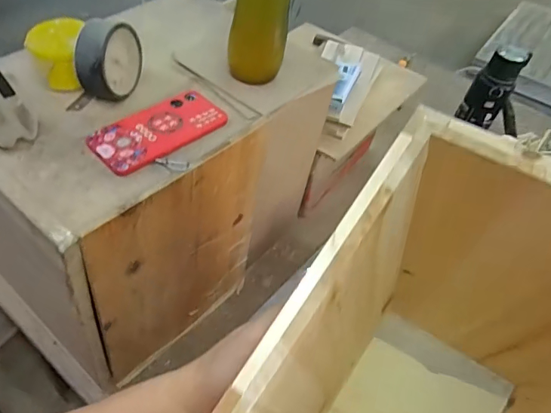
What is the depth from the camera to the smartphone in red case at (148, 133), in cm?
56.8
